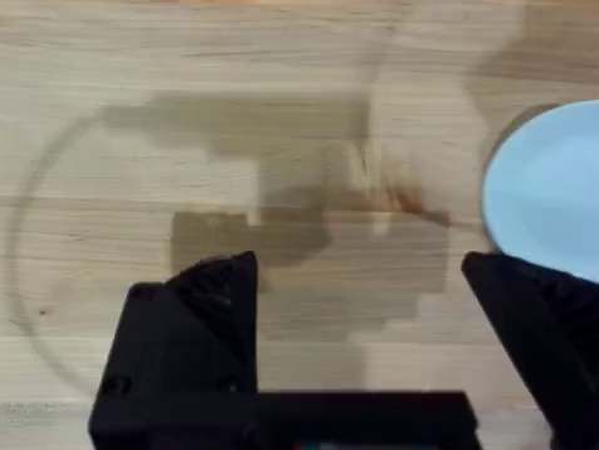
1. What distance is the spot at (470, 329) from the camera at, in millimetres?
approx. 337 mm
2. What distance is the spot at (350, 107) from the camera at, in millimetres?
approx. 303 mm
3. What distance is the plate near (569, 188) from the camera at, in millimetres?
approx. 329 mm
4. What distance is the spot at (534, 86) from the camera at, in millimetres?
approx. 321 mm
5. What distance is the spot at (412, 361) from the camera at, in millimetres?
approx. 333 mm
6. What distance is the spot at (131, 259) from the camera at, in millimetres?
approx. 291 mm
